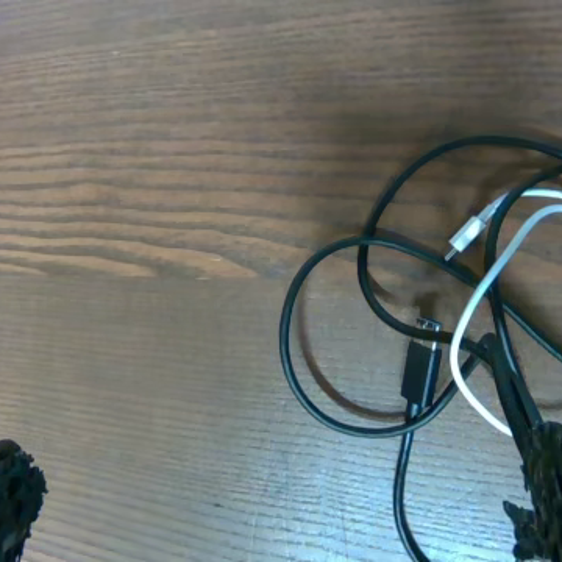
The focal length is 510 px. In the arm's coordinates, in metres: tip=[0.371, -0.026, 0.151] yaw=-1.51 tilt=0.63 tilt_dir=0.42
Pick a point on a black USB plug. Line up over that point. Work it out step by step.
Black USB plug: pixel (423, 353)
Where the gripper would land: (353, 393)
Error right in the image: about 0.033 m
Error up in the image: about 0.019 m
Image right, in the arm's axes = (cos(yaw), sin(yaw)) = (cos(-1.51), sin(-1.51)) = (0.061, -0.998)
Image up, in the arm's axes = (-sin(yaw), cos(yaw)) = (0.998, 0.061)
Move = error right * image right + error up * image up = 0.033 * (0.061, -0.998) + 0.019 * (0.998, 0.061) = (0.021, -0.032) m
New position = tip + move = (0.371, -0.026) + (0.021, -0.032) = (0.392, -0.058) m
Distance to move = sqrt(0.021^2 + (-0.032)^2) = 0.038 m
Lined up already (within 0.02 m)? 0.038 >= 0.02, so no
